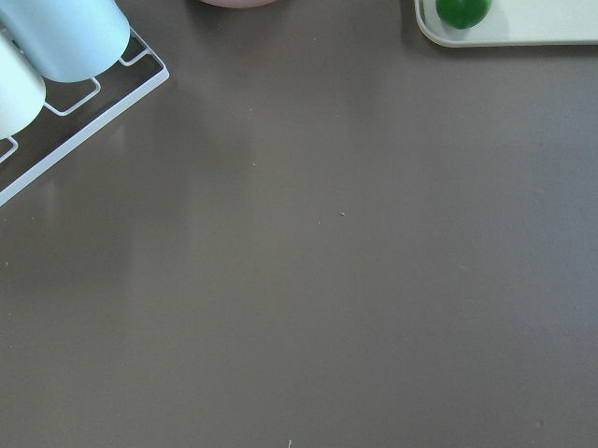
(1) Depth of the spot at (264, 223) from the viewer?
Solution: The spot at (264, 223) sits about 14.9 inches away.
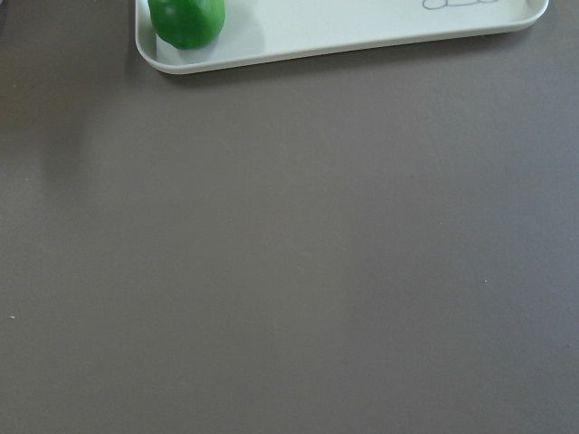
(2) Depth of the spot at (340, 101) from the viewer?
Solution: The spot at (340, 101) sits about 11.8 inches away.
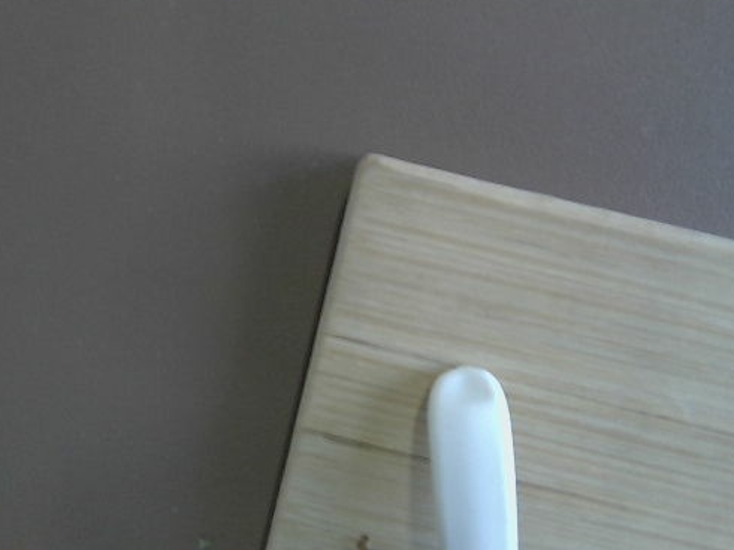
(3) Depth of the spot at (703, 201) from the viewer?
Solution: The spot at (703, 201) sits about 6.4 inches away.
